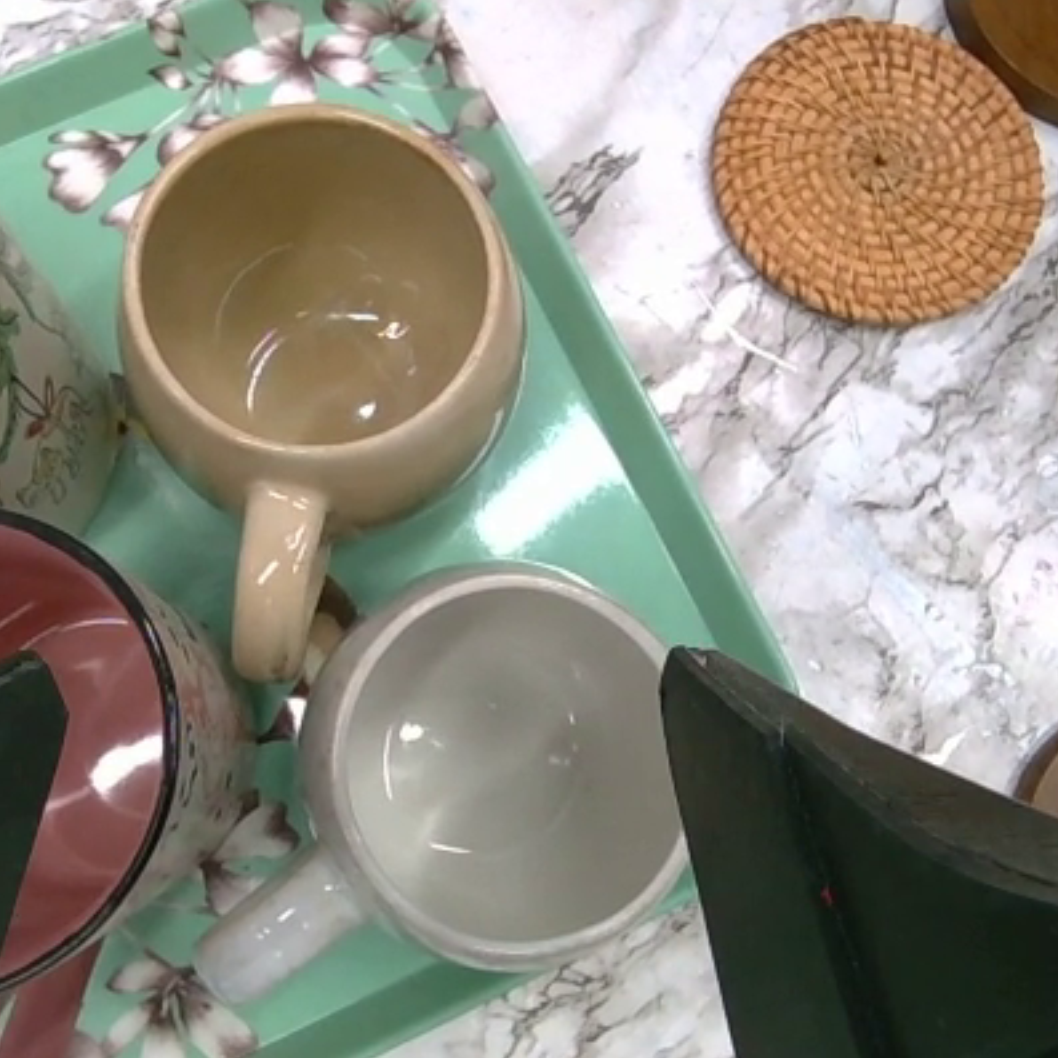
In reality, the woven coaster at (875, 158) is 10.6 centimetres wide.
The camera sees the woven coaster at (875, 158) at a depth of 33.1 centimetres.
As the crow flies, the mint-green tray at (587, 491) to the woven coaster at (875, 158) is 14.5 centimetres.
